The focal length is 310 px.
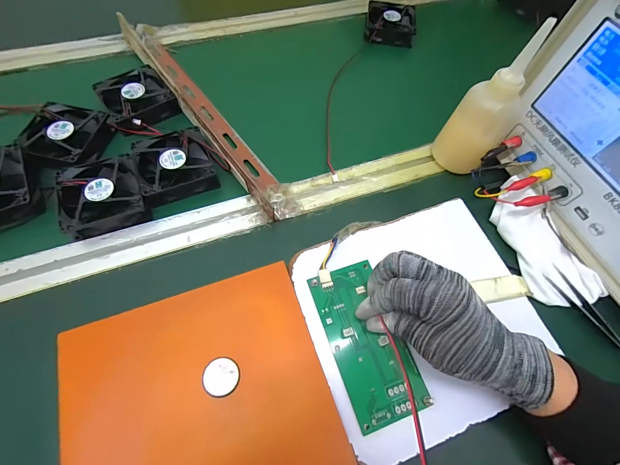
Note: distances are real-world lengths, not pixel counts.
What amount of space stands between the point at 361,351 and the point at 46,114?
445 mm

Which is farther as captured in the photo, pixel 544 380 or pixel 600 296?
pixel 600 296

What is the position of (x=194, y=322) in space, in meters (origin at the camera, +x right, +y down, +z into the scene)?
(-0.102, 0.080, 0.274)

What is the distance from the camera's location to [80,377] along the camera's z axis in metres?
0.242

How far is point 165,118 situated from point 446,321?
0.403 meters

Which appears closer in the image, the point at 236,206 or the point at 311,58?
the point at 236,206

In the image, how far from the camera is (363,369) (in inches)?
10.46

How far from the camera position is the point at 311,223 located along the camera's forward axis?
35.1 cm

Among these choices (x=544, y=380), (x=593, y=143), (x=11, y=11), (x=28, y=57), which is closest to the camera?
(x=544, y=380)

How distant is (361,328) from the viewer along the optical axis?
28.2 cm

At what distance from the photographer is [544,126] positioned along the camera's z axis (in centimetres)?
32.8

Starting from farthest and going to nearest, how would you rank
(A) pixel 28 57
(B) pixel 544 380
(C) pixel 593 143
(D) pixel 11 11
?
(D) pixel 11 11 > (A) pixel 28 57 > (C) pixel 593 143 > (B) pixel 544 380

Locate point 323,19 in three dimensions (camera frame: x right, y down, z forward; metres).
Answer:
(0.022, -0.362, 0.526)

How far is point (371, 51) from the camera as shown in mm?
526

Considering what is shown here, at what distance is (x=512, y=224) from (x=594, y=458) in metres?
0.208

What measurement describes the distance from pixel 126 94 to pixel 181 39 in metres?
0.159

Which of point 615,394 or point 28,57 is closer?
point 615,394

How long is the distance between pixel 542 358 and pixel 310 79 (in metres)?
0.528

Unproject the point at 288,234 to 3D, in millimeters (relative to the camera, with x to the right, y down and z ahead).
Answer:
(-23, 2, 344)

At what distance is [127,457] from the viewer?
0.232m

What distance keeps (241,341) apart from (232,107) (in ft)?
1.353

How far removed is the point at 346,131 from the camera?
57.2cm

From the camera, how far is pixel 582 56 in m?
0.279
